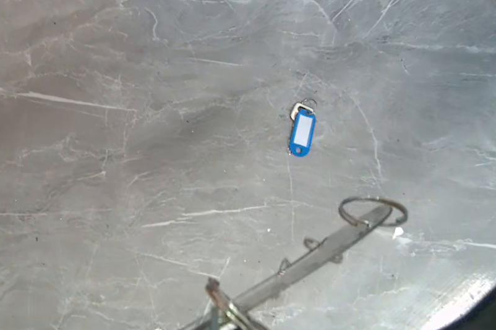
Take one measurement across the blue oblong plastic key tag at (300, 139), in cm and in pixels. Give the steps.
Actual span ≈ 4.7 cm
Edge pixels: (297, 156), (307, 110)
Apparent span = √((307 − 297)² + (156 − 110)²) = 47 px
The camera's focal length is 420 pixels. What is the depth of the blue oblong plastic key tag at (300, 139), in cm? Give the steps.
Depth = focal length × actual span / apparent span = 420 × 4.7 / 47 = 42.0 cm
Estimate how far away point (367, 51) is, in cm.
46.9
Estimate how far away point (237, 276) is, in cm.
40.1
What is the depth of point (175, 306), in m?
0.39
